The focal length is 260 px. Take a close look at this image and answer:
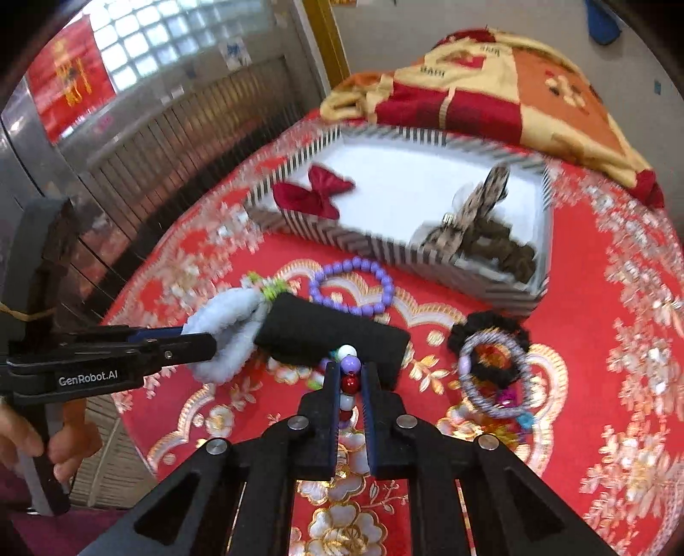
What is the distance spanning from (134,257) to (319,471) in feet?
1.933

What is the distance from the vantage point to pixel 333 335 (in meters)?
0.178

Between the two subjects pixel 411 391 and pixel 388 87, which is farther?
pixel 388 87

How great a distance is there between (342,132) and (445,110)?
0.184m

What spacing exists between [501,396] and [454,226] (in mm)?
140

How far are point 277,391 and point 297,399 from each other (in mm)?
19

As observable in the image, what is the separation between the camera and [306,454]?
0.065 metres

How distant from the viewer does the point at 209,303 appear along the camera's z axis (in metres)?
0.179

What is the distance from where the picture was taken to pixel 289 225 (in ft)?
0.885

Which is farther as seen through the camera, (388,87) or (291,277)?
(388,87)

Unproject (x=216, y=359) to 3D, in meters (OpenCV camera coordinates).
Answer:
(-0.092, 0.040, 0.172)

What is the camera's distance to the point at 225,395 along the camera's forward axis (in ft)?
0.661

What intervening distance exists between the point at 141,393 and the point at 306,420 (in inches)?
10.67

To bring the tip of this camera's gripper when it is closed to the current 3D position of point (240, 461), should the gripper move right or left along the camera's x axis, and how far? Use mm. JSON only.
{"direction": "left", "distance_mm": 29}

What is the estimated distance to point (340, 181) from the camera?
0.984ft

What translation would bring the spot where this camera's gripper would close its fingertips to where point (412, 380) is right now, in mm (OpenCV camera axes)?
(48, 18, 49)

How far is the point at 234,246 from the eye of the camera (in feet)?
1.006

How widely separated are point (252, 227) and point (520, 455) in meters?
0.366

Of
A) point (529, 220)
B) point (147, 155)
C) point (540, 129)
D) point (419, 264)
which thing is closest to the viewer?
point (419, 264)

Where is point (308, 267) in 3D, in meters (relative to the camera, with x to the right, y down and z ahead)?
(-0.035, -0.035, 0.256)

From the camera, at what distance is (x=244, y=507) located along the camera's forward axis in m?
0.040

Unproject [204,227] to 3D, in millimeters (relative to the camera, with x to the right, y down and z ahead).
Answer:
(-218, -119, 358)

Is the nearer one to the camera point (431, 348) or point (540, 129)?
point (431, 348)

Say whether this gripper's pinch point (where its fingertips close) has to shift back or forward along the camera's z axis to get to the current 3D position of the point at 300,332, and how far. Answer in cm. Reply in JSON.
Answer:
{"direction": "forward", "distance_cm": 5.5}

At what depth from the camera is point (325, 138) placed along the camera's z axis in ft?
1.174

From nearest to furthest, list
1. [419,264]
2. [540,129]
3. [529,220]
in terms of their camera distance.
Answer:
[419,264]
[529,220]
[540,129]

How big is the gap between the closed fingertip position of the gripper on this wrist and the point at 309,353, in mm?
60
